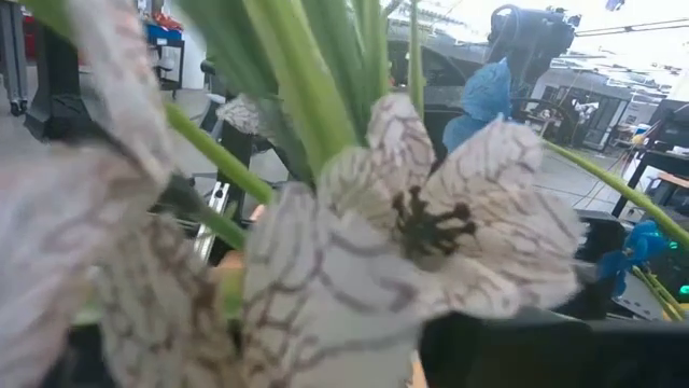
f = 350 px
**From where the camera sits, does the surface at (451, 199) lie nearer than the surface at (46, 92)?**
yes

**Is it the surface at (249, 206) or the surface at (429, 198) that's farther from the camera?**
the surface at (249, 206)

**How far is the surface at (501, 209) to the surface at (451, 199)?**
1.0 cm

**distance from the surface at (249, 206) to the surface at (46, 92)?**
32.5 cm

**So is the surface at (542, 217) further from the camera than 20 cm, would you say?**
no

**distance from camera to the surface at (501, 209)?**
7.1 cm

